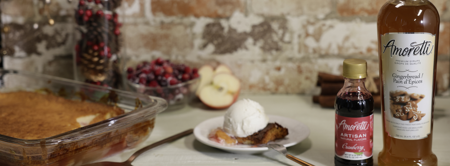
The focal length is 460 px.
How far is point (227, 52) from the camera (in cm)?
98.3
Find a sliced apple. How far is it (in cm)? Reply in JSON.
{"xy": [221, 91], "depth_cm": 89.7}
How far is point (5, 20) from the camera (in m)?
0.938
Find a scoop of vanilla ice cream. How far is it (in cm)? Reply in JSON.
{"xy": [245, 118], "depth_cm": 66.6}
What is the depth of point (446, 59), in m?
0.935
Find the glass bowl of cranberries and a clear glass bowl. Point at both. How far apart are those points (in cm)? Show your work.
Glass bowl of cranberries: pixel (164, 81), depth ≈ 84.1 cm
Clear glass bowl: pixel (170, 92), depth ≈ 84.9 cm
Difference across the image ≈ 2.4 cm
Depth difference = 84.9 - 84.1 = 0.8 cm
Straight-line distance = √(difference across the image² + depth difference²) = √(2.4² + 0.8²) = 2.5 cm
